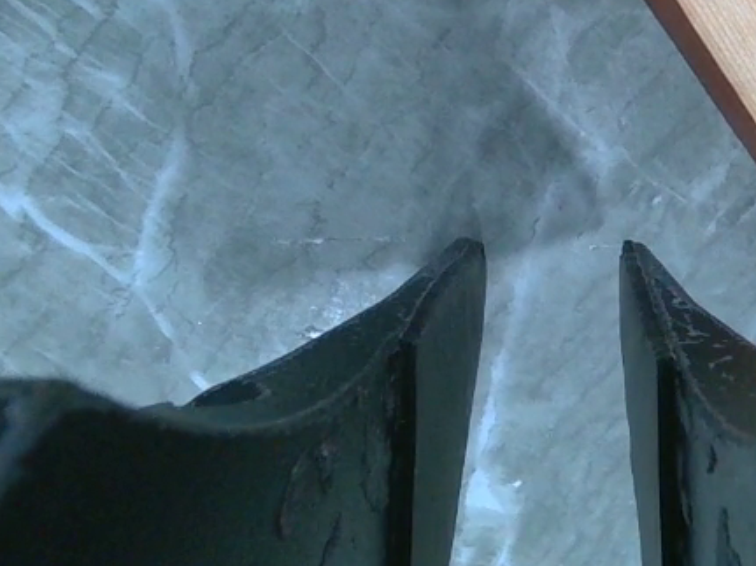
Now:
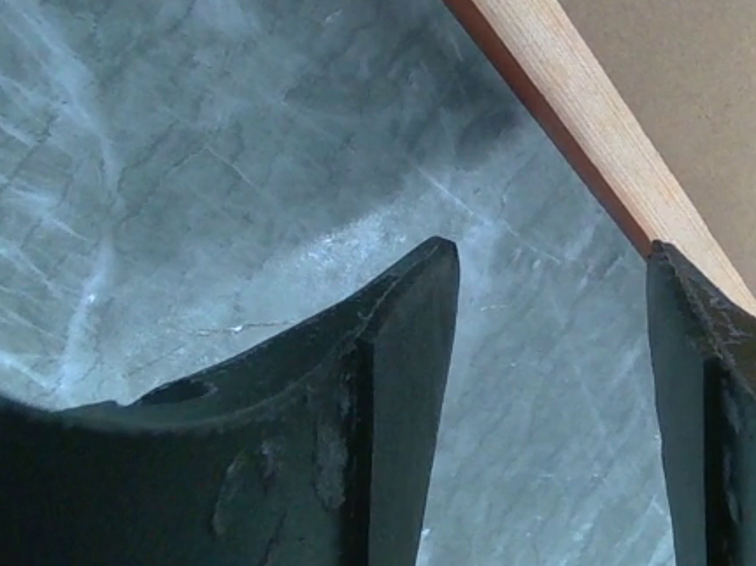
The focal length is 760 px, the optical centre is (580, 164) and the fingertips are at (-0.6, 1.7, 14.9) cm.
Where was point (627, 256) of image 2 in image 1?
out of view
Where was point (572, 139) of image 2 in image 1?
[706, 51]
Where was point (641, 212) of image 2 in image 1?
out of view
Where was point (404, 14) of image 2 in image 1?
out of view
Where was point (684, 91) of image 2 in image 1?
out of view
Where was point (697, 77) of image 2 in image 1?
out of view
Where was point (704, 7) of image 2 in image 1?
out of view
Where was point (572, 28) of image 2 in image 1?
out of view
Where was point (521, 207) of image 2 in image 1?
[643, 133]
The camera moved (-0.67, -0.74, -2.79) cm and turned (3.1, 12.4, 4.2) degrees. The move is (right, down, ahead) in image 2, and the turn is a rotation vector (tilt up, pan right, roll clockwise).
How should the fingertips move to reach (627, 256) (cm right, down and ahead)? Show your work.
Match in image 1: out of view, so can't triangulate
Estimated depth ~ 20.6 cm
Right of the camera = (x - centre x) * depth / focal length = (627 - 580) * 20.6 / 760 = 1.3 cm
Down from the camera = (y - centre y) * depth / focal length = (256 - 164) * 20.6 / 760 = 2.5 cm
Offset = (right, down, depth) - fingertips = (1.3, 2.5, 20.6) - (-0.6, 1.7, 14.9) = (1.9, 0.8, 5.7) cm
If I closed now, would that point be between the fingertips? no
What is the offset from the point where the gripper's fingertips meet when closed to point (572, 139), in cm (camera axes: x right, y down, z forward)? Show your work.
Match in image 1: (706, 51)
Lens distortion: small
Corrected for the turn = (706, 51) rotated by (-3.1, -12.4, -4.2) degrees = (533, 91)
Shift in y = 91 - 139 = -48 px
Pixels from centre = 91 - 164 = -73 px
Depth = (focal length * move down - pixels from centre * move ahead) / shift = (760 * (-0.74) - (-73) * (-2.79)) / (-48) = (-562.4 - 203.67) / (-48) = -766.07 / (-48) = 16.0 cm
Right of the camera = (x - centre x) * depth / focal length = (572 - 580) * 16.0 / 760 = -0.2 cm
Down from the camera = (y - centre y) * depth / focal length = (139 - 164) * 16.0 / 760 = -0.5 cm
Offset = (right, down, depth) - fingertips = (-0.2, -0.5, 16.0) - (-0.6, 1.7, 14.9) = (0.4, -2.2, 1.1) cm
If I closed now, would that point be between the fingertips? no
